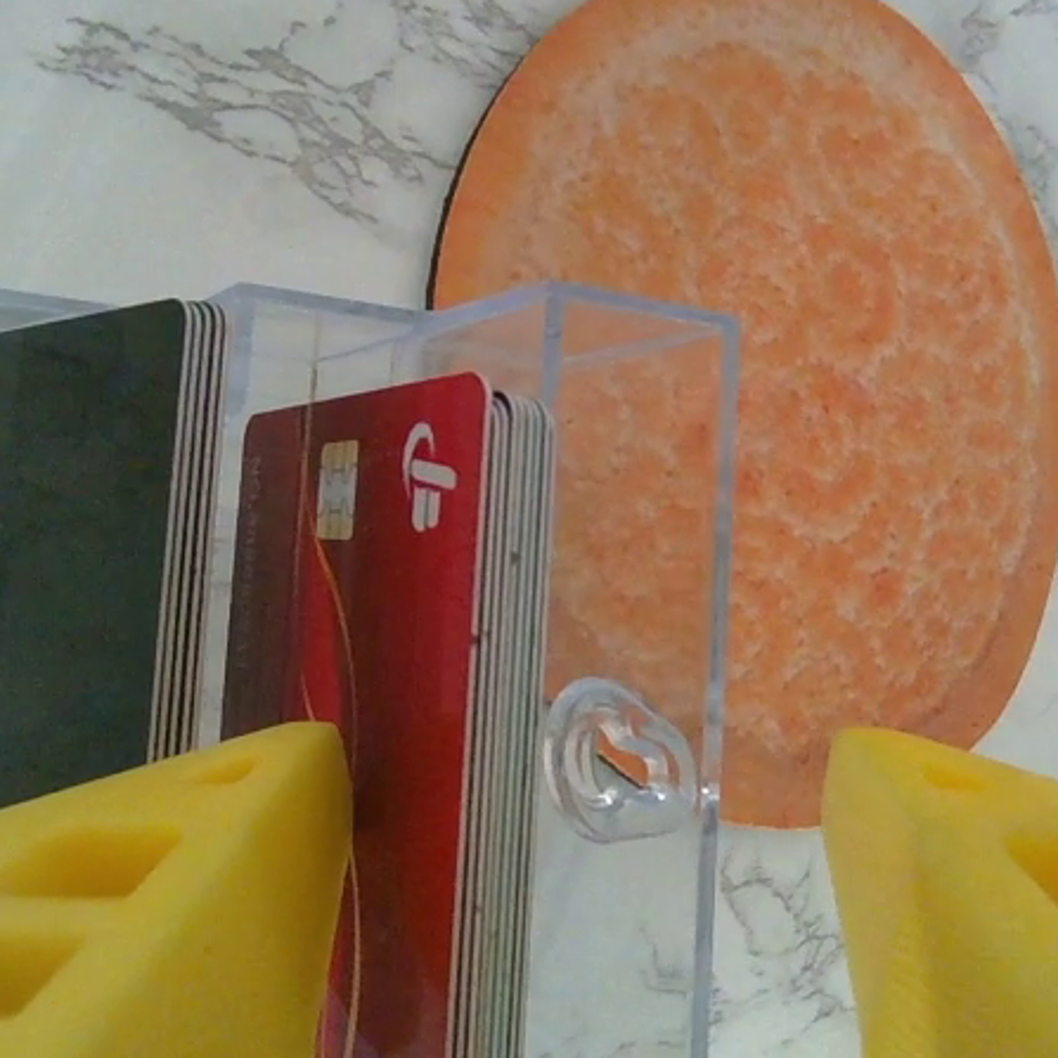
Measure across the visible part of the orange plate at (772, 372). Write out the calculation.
Physical size ~ 21.9 cm
Edge pixels: (589, 0), (1002, 710)
Size in pixels = sqrt((1002 - 589)**2 + (710 - 0)**2) = 821 px
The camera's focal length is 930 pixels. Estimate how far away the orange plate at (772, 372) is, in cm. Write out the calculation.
Depth = focal length * physical size / size in pixels = 930 * 21.9 / 821 = 24.8 cm
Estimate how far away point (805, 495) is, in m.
0.23
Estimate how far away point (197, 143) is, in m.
0.17
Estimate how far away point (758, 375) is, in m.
0.22
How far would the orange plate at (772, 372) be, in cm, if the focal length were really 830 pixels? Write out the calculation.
Depth = focal length * physical size / size in pixels = 830 * 21.9 / 821 = 22.1 cm
